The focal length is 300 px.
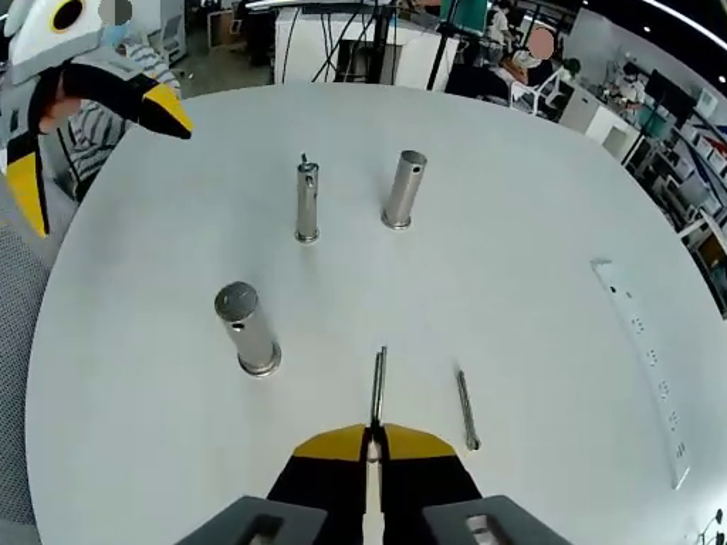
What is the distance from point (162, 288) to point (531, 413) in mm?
278

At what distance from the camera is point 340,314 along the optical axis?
19.5 centimetres

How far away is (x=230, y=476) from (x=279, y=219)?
0.192 m

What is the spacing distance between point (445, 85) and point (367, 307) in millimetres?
2164

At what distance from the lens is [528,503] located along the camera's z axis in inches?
5.07

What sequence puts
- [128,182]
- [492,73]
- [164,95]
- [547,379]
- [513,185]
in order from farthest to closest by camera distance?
[492,73]
[513,185]
[128,182]
[547,379]
[164,95]

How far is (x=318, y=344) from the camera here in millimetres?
180

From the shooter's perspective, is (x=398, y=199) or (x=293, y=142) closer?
(x=398, y=199)

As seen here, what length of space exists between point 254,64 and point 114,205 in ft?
11.791

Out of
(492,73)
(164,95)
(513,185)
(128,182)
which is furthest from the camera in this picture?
(492,73)

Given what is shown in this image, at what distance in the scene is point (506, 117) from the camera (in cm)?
51.4

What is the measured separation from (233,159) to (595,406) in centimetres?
41.6

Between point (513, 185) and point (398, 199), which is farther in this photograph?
point (513, 185)

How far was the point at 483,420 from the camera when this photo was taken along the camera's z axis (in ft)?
0.534

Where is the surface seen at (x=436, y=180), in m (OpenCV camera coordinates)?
(0.078, -0.099, 0.306)

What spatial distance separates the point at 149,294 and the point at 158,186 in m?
0.138

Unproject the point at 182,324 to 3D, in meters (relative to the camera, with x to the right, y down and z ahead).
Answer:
(-0.120, 0.033, 0.172)

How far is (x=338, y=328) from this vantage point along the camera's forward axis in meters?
0.189

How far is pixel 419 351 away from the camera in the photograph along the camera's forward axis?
18.7 cm

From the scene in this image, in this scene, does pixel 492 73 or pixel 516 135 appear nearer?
pixel 516 135

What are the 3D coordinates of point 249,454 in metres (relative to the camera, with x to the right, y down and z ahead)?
(-0.062, 0.098, 0.134)

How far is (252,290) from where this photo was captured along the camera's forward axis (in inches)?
4.84

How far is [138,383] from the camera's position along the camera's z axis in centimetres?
14.2
